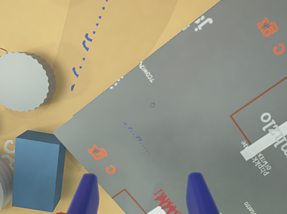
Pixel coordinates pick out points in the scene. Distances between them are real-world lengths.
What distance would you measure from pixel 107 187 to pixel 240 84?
90 millimetres

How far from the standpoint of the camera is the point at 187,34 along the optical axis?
11.2 centimetres

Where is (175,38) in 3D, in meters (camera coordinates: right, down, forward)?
(0.016, -0.033, 0.112)

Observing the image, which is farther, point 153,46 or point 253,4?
point 153,46

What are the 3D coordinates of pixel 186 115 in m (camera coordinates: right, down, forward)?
(0.022, 0.004, 0.120)

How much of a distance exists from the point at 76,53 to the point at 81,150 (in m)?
0.06

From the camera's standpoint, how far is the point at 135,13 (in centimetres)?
14.3

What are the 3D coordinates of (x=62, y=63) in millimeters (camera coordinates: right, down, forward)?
(-52, -28, 150)

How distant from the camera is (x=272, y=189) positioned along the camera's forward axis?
130mm

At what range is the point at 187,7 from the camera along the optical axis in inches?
5.61

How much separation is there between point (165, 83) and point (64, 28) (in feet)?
0.25

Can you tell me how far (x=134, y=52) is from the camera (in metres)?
0.15

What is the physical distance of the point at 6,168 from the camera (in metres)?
0.16

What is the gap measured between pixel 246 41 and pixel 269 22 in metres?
0.01

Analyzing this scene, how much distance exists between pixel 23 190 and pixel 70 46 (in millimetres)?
100

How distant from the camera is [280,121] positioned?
0.397 feet

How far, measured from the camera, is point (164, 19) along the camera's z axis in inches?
5.67

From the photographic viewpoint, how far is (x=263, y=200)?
0.13m

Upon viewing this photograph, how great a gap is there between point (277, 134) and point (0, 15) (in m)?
0.18
